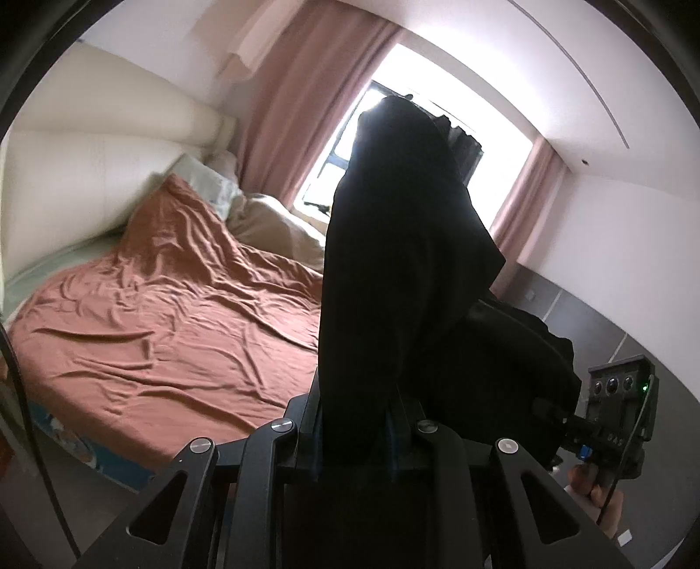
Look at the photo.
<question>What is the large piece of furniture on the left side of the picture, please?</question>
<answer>It is a bed.</answer>
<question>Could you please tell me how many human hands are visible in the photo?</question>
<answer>There is one human hand visible.</answer>
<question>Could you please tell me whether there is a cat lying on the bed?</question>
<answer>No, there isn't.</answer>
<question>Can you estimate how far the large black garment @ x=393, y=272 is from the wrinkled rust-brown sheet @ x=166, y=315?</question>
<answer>approximately 69.9 cm</answer>
